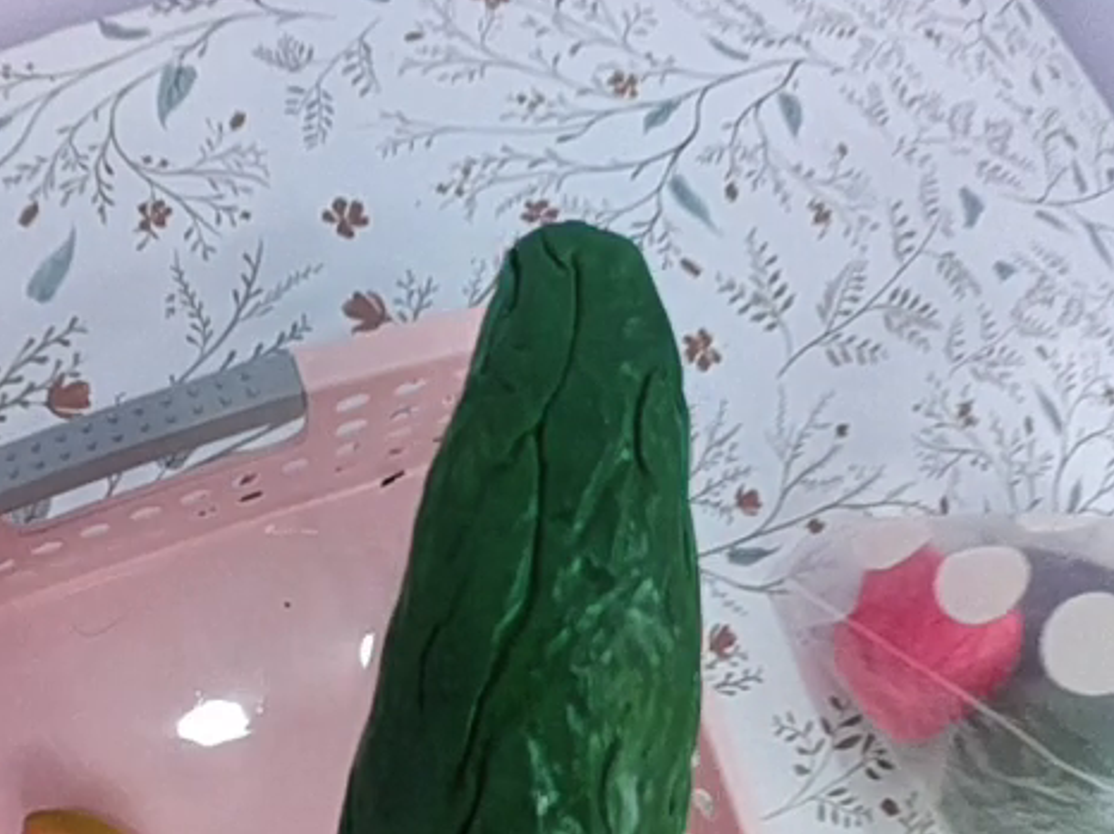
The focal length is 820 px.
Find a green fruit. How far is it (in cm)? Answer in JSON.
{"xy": [515, 818], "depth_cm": 7.5}
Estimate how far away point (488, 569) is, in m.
0.082
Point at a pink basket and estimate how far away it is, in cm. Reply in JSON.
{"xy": [147, 658], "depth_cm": 23.2}
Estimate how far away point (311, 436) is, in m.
0.200
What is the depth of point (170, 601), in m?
0.236
